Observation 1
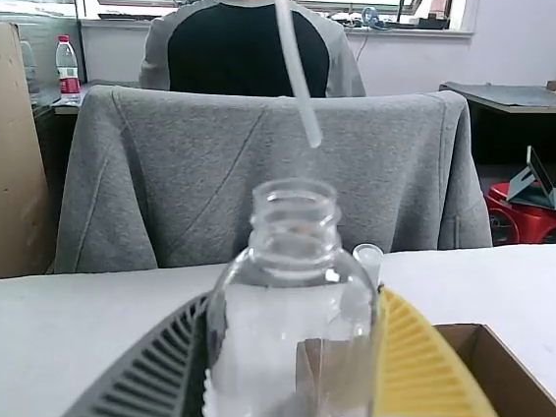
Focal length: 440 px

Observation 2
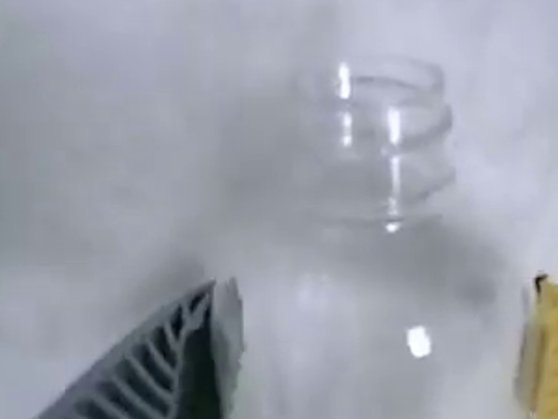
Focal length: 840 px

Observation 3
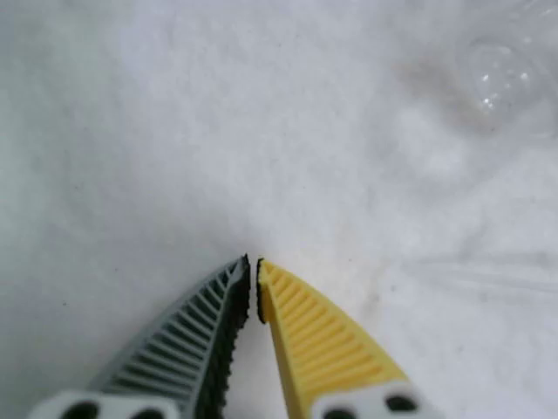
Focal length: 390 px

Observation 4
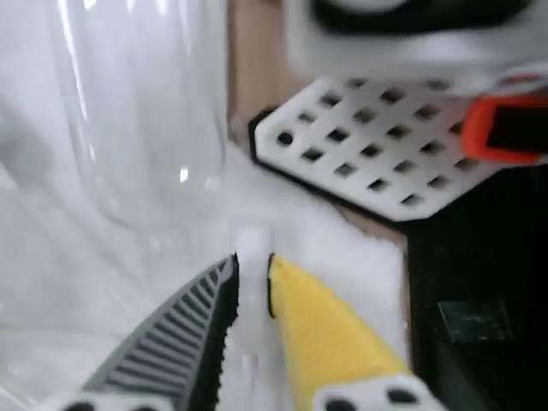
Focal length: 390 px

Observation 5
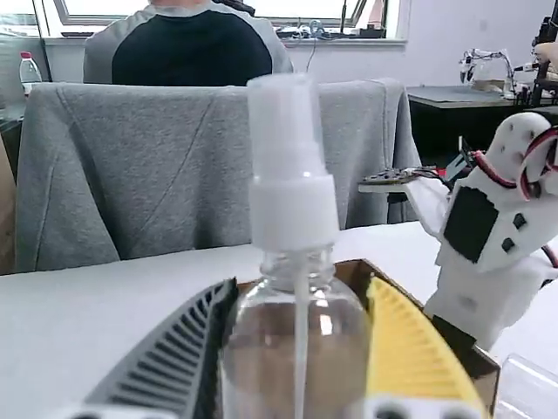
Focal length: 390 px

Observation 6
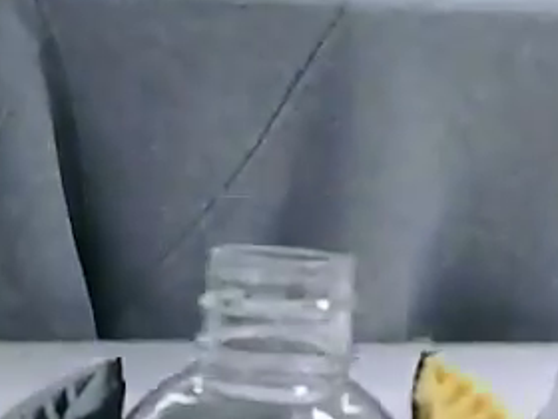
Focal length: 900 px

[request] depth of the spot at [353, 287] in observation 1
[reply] ~108 millimeters
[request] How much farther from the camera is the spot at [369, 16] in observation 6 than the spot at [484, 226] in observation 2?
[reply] 328 millimeters
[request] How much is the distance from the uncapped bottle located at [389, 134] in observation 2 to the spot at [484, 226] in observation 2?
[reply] ~20 millimeters
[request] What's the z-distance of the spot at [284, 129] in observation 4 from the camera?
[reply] ~110 millimeters
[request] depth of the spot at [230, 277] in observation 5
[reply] ~423 millimeters
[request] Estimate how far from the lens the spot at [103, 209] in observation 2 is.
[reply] ~122 millimeters
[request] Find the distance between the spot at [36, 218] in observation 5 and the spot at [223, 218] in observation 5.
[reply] ~206 millimeters
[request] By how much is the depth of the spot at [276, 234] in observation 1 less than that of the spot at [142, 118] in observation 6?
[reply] 365 millimeters
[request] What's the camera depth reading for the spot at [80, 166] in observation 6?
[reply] ~486 millimeters
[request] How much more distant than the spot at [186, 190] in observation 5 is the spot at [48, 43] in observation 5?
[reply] ~1079 millimeters
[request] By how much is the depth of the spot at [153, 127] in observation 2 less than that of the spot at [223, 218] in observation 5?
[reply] 359 millimeters
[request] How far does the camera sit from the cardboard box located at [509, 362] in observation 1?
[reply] ~314 millimeters
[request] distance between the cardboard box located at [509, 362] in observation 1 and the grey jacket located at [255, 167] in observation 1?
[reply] ~310 millimeters
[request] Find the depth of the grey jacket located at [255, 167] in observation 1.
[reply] ~506 millimeters
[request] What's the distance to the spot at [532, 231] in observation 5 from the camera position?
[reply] ~179 millimeters
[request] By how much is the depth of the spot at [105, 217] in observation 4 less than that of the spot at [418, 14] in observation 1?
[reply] 2141 millimeters
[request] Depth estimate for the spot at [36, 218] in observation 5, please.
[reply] ~439 millimeters
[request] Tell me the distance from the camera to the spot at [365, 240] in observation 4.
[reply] ~129 millimeters
